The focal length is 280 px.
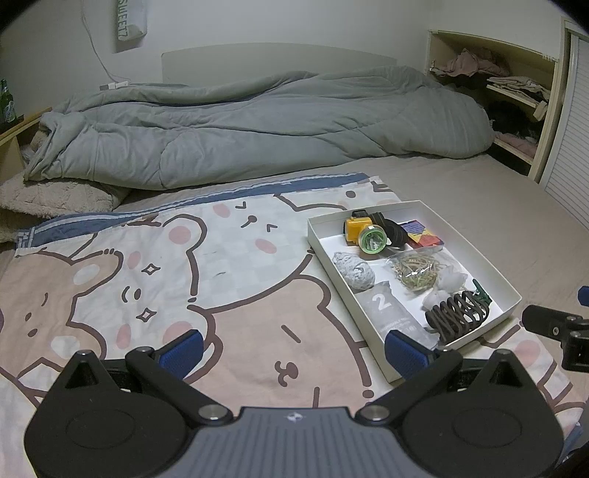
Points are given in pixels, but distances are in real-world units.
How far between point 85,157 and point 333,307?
0.681m

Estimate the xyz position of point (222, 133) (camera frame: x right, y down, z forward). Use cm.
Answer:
(-20.2, -38.4, 69.8)

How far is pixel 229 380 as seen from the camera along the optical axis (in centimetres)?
31.0

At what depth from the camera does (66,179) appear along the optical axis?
1.634 ft

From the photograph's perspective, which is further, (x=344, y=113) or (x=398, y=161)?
(x=398, y=161)

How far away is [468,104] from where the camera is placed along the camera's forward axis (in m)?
0.903

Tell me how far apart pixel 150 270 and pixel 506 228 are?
867 mm

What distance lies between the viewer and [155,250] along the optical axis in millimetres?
479

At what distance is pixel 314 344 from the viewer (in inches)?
13.88

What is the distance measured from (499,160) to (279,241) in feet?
3.983

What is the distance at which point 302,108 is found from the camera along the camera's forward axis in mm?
767

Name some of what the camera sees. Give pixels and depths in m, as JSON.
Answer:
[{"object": "yellow headlamp", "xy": [364, 234], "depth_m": 0.447}, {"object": "shallow white box", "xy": [490, 268], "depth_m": 0.397}, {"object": "bear-print sheet", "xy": [155, 279], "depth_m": 0.433}]

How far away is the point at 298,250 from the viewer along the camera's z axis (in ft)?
1.648

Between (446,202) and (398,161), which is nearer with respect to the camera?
(446,202)

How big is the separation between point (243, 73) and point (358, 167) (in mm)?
696

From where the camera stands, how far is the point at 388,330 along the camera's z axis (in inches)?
13.53

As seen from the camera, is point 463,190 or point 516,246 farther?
point 463,190

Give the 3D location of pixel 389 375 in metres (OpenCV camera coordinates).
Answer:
(0.117, 0.133, 0.306)
